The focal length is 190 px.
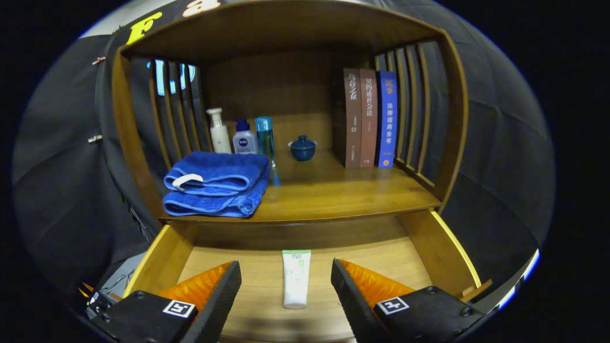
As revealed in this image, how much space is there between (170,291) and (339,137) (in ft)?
1.615

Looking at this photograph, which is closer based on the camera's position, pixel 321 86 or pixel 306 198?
pixel 306 198

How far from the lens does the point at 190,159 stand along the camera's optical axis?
1.073ft

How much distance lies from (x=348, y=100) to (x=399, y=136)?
16.3 centimetres

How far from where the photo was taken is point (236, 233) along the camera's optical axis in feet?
1.282

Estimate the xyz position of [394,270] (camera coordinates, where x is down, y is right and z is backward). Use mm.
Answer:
(204, 174, -274)

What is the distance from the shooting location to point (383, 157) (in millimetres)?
427

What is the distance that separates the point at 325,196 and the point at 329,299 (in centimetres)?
20.8

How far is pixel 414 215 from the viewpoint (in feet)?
1.122

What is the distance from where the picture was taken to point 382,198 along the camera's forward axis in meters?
0.311

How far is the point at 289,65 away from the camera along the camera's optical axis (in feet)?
1.566

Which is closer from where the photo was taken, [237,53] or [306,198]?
[306,198]

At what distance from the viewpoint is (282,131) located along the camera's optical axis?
0.574 metres

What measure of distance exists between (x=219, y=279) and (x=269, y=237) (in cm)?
30.1

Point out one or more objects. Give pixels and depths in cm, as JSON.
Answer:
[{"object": "folded blue towel", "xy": [217, 184], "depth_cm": 28.8}, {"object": "wooden drawer", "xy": [431, 257], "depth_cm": 25.4}, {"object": "small blue lidded cup", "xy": [303, 147], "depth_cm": 46.4}, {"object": "green label", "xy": [295, 278], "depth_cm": 27.4}]

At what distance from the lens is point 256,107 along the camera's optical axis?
1.753ft

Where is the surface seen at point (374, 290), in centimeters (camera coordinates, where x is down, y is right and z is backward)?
(7.8, 4.4, -8.4)

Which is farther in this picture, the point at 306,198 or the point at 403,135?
the point at 403,135
